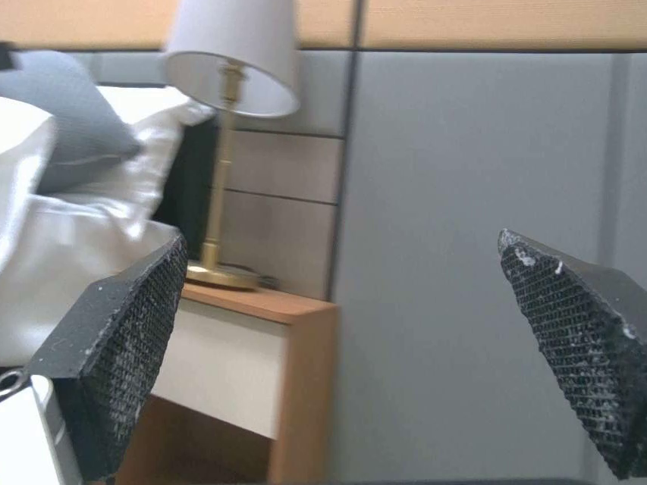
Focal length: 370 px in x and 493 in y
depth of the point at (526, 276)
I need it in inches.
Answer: 4.2 inches
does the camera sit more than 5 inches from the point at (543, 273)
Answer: no
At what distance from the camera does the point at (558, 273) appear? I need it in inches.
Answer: 3.7 inches
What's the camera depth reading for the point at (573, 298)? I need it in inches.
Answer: 3.5 inches
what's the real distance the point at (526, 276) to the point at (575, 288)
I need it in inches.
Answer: 0.7 inches
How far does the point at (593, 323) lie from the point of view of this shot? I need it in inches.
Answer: 3.3 inches
